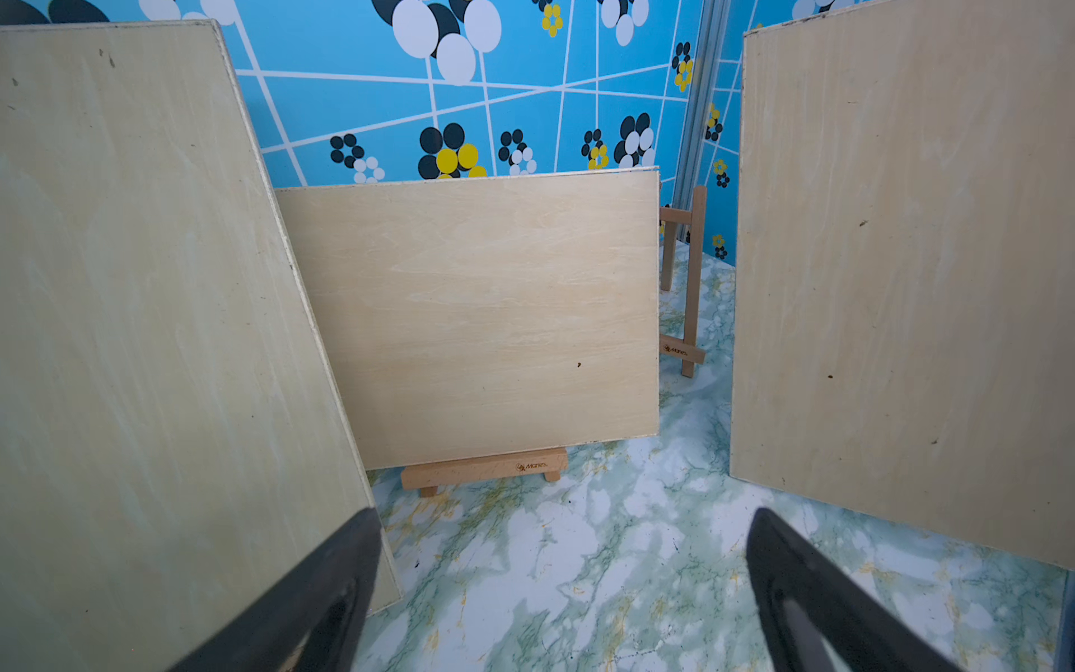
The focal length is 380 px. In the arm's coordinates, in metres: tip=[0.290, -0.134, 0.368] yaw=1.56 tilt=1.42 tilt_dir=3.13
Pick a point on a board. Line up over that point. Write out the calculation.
Board: pixel (905, 374)
Going straight down, the gripper lands: below the picture
Gap right in the picture ≈ 0.308 m
Gap up in the picture ≈ 0.193 m
Picture right, in the arm's axes = (cos(yaw), sin(yaw)) = (cos(1.56), sin(1.56)) = (0.011, 1.000)
Picture up, in the arm's axes = (-sin(yaw), cos(yaw)) = (-1.000, 0.011)
Move = gap right · picture right + gap up · picture up = 0.308 · (0.011, 1.000) + 0.193 · (-1.000, 0.011) = (-0.190, 0.310) m
Goal = tip + move = (0.290, -0.134) + (-0.190, 0.310) = (0.100, 0.176) m
Distance to move = √((-0.190)² + 0.310²) = 0.364 m
Lined up already (within 0.02 m)? 0.364 ≥ 0.02, so no
